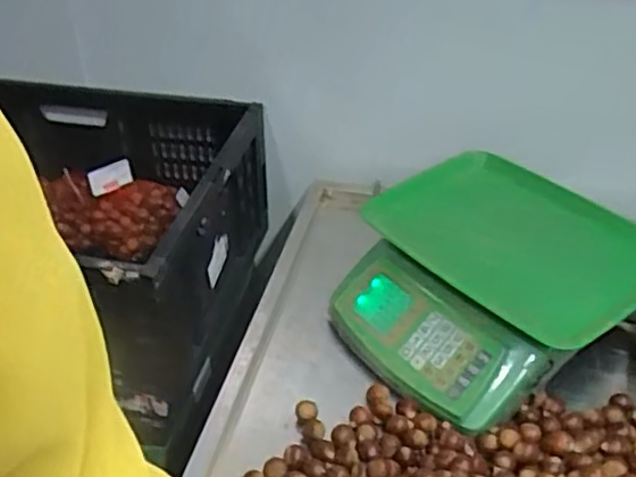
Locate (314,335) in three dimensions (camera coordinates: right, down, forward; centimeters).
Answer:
(-0.5, 11.1, 80.9)

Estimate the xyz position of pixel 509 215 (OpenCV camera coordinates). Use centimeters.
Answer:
(21.9, -2.7, 81.1)

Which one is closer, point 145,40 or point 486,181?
point 486,181

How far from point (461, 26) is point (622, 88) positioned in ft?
0.84

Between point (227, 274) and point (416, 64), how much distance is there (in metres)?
0.48

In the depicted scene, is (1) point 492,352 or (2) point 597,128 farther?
(2) point 597,128

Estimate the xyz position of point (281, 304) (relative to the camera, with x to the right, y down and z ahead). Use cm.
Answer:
(-4.7, 8.4, 89.2)

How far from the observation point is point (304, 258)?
0.97 m

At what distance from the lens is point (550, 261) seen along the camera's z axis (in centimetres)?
75.2

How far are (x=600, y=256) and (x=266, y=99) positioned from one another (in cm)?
51.9

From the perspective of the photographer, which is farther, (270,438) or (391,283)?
(391,283)

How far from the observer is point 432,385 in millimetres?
702

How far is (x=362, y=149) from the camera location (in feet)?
4.46

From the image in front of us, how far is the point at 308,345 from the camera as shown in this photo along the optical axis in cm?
78.4

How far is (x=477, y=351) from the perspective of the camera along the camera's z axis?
0.70m

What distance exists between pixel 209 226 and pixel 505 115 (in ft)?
2.05

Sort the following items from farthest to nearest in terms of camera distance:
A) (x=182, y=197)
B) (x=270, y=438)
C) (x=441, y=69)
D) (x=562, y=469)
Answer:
(x=441, y=69) > (x=182, y=197) > (x=270, y=438) > (x=562, y=469)

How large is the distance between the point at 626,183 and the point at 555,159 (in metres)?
0.12

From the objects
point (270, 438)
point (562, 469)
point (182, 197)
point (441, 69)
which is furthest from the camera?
point (441, 69)

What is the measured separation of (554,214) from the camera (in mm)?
804

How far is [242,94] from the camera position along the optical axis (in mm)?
1056

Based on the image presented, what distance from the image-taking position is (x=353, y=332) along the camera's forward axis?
778mm

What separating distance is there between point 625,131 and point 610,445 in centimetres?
63.8
